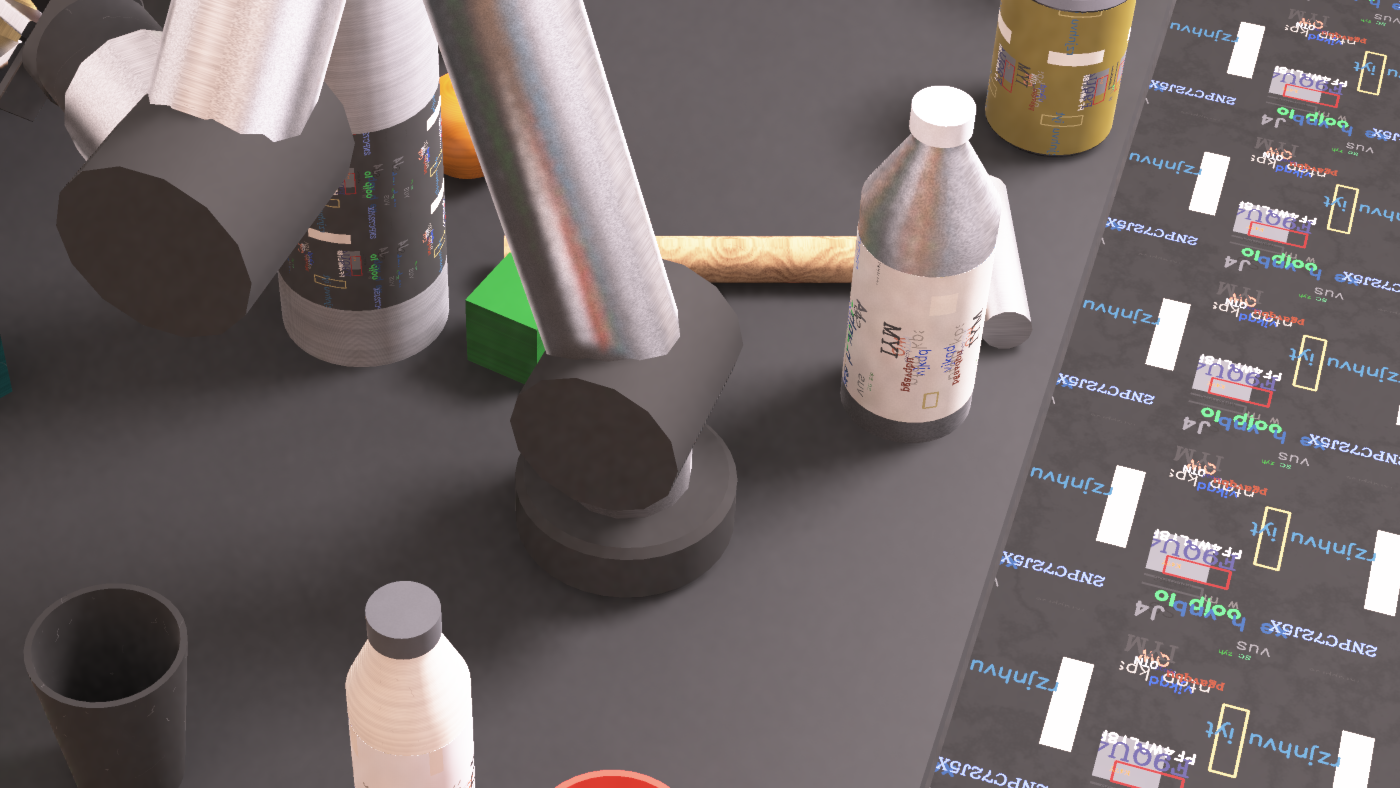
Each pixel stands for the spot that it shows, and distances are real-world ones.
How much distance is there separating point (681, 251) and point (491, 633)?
0.262 metres

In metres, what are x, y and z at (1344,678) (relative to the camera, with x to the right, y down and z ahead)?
(0.564, 0.249, 2.259)

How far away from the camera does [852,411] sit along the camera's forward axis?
1.321m

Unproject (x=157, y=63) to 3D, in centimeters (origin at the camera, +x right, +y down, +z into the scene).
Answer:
(-20.6, -12.6, 98.1)

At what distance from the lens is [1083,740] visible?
7.218ft

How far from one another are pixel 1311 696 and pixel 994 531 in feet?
3.481

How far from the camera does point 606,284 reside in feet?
3.711

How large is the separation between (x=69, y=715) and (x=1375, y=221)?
6.277 feet

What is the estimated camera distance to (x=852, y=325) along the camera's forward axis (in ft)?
4.232

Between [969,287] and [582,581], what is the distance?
0.768 feet

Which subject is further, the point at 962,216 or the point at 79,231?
the point at 962,216

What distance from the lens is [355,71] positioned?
1.204m

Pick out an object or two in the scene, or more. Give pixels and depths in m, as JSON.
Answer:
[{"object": "bottle", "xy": [409, 696], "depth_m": 1.034}]

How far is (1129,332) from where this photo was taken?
256.1 centimetres

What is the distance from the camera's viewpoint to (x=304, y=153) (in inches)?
38.83

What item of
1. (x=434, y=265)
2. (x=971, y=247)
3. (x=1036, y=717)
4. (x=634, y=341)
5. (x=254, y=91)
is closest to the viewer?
(x=254, y=91)

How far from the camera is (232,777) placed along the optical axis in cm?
115.2

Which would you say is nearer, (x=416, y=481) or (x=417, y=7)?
(x=417, y=7)
